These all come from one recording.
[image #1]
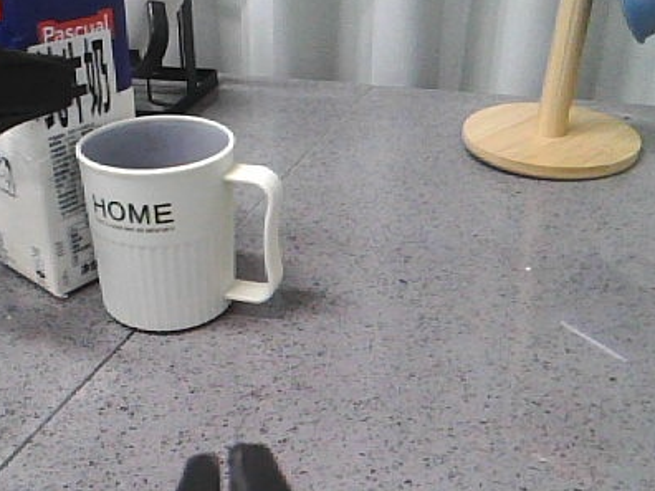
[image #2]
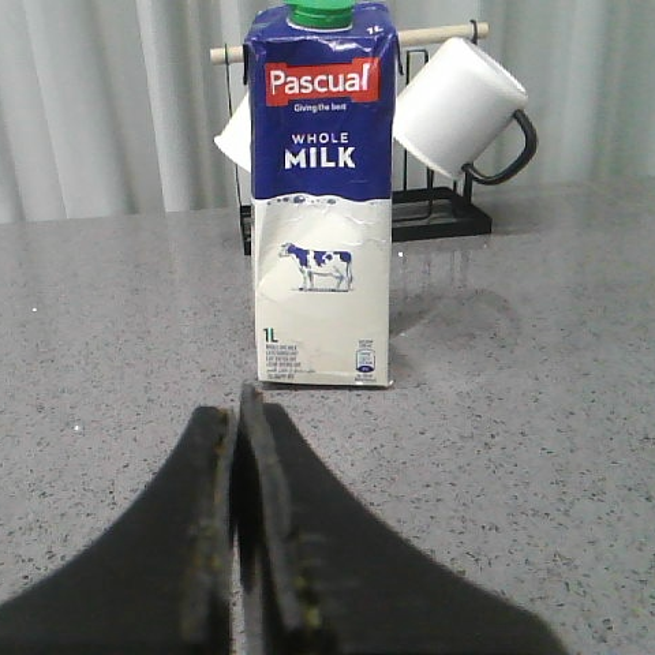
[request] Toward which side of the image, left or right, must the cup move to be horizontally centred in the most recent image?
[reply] left
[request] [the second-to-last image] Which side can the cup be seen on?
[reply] left
